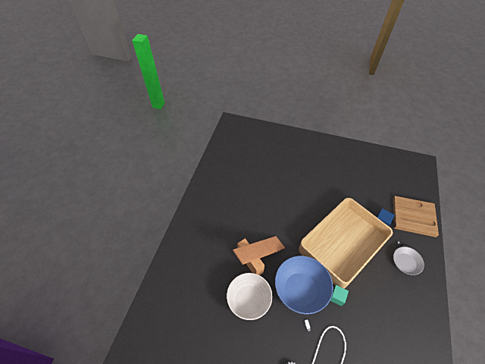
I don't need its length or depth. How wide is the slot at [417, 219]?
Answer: around 1 in
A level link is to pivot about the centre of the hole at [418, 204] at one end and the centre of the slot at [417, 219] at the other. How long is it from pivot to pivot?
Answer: around 3 in
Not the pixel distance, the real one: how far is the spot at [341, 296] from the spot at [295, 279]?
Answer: around 6 in
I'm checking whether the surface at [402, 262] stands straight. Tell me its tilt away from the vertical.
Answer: around 90 deg
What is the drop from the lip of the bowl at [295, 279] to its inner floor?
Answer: around 2 in
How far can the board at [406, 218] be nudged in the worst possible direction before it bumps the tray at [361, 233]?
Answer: around 2 in
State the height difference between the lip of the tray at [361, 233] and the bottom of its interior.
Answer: around 2 in
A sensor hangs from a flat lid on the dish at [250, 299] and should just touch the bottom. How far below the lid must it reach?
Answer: around 2 in
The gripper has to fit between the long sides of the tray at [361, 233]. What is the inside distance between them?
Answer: around 7 in
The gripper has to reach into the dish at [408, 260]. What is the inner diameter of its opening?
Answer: around 4 in
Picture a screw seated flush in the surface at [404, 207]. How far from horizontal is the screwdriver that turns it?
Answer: around 90 deg
